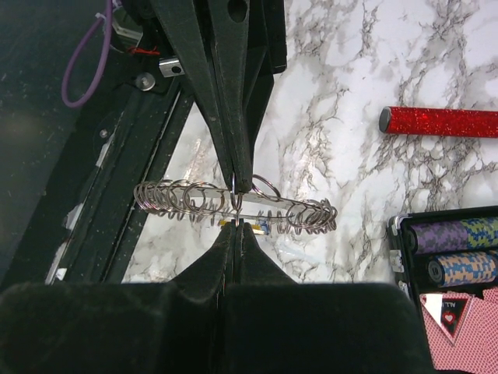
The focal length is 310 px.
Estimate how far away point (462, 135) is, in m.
0.438
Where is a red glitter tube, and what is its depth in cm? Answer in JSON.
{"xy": [410, 121], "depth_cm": 43.0}
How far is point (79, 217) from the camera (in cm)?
42.9
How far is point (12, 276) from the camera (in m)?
0.410
